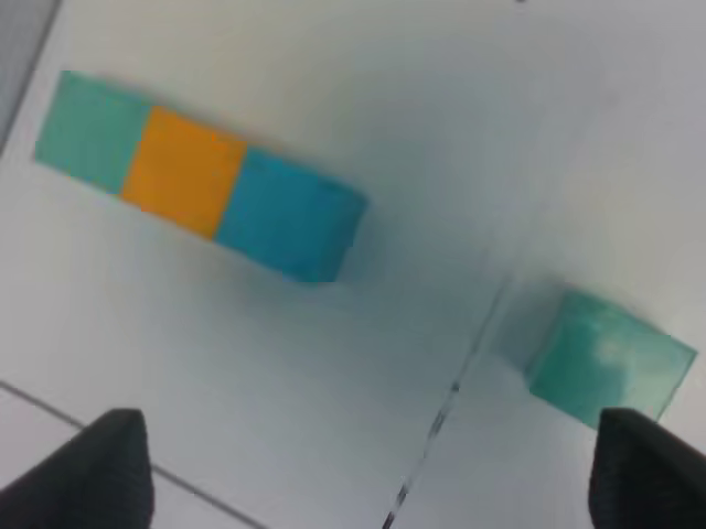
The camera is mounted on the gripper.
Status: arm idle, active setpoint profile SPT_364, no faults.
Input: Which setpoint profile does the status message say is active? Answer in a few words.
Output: SPT_364
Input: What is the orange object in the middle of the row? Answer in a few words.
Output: An orange cube-shaped block
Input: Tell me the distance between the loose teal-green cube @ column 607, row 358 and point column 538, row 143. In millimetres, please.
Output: Roughly 86 millimetres
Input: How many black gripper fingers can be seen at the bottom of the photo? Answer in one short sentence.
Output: Two black gripper fingers can be seen.
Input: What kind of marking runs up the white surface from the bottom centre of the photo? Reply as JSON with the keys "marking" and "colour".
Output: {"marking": "broken, patchy line", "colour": "dark"}
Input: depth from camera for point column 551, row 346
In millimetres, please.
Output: Roughly 218 millimetres
